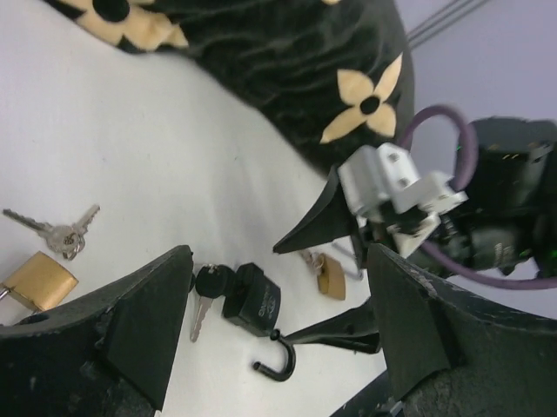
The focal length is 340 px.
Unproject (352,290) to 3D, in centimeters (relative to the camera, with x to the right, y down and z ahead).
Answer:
(10.4, 12.5, 51.2)

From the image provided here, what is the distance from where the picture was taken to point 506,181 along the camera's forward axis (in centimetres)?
21.8

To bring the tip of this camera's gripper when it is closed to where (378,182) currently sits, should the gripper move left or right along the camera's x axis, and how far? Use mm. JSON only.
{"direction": "right", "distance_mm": 57}

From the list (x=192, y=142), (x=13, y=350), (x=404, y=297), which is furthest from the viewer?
(x=192, y=142)

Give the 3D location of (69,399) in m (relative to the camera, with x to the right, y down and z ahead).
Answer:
(-0.042, 0.037, 0.065)

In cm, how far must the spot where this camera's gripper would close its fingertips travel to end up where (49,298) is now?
14.6

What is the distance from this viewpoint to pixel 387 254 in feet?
0.413

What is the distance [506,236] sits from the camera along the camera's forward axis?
0.822ft

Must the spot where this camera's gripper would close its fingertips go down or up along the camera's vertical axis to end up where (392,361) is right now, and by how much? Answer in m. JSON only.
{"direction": "down", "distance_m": 0.033}

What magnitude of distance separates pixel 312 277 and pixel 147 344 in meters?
0.356

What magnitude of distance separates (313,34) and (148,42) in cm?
18.5

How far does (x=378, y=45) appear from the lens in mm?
453

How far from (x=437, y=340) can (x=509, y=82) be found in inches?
33.39

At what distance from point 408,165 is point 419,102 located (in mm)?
728

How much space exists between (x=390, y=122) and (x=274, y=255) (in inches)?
11.65

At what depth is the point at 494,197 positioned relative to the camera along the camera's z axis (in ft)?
0.750

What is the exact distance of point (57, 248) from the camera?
0.717ft

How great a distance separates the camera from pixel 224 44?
1.254 feet

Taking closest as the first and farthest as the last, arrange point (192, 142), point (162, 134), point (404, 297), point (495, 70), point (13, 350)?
1. point (13, 350)
2. point (404, 297)
3. point (162, 134)
4. point (192, 142)
5. point (495, 70)

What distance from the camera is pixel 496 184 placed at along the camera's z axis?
0.730 feet

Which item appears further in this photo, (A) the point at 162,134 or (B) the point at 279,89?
(B) the point at 279,89

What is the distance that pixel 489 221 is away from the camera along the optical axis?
0.826 ft

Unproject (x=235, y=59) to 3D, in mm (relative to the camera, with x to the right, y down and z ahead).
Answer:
(-58, -178, 404)

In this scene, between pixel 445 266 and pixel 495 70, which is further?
pixel 495 70

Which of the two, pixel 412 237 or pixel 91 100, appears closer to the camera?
pixel 412 237

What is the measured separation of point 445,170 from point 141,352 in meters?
0.832

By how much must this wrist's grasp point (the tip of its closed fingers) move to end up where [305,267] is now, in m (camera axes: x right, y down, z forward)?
(0.030, 0.057, 0.288)
